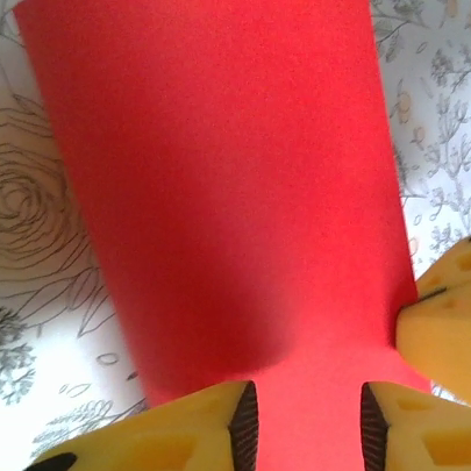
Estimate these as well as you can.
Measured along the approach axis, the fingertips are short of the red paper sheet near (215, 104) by 20 mm.
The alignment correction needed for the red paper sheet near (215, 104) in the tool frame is 18 mm to the left and 56 mm up.
